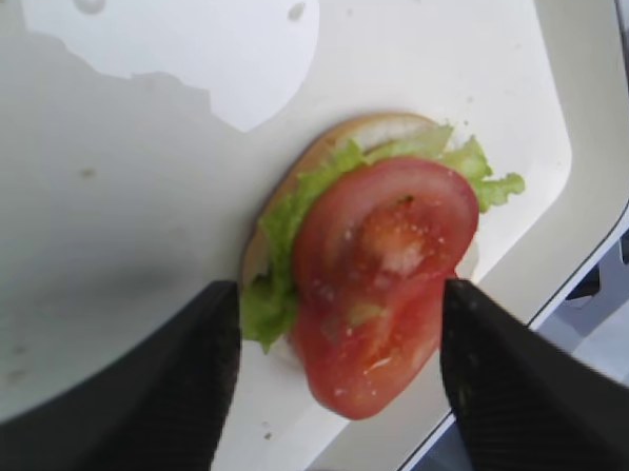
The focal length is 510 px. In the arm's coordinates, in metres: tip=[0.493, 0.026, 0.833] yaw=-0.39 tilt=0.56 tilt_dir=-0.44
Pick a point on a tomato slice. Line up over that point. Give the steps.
Tomato slice: pixel (384, 276)
Spot straight below the gripper: (301, 278)
Gap right in the image ≈ 0.024 m
Gap up in the image ≈ -0.005 m
Image right, in the arm's axes = (cos(yaw), sin(yaw)) = (cos(-0.39), sin(-0.39)) = (0.925, -0.380)
Image up, in the arm's axes = (-sin(yaw), cos(yaw)) = (0.380, 0.925)
Move = gap right × image right + gap up × image up = 0.024 × (0.925, -0.380) + (-0.005) × (0.380, 0.925) = (0.020, -0.014) m
Target = tip + move = (0.493, 0.026) + (0.020, -0.014) = (0.513, 0.012) m
Length of the move = √(0.020² + (-0.014)²) = 0.024 m
Already lined up (within 0.02 m)? 0.024 ≥ 0.02, so no
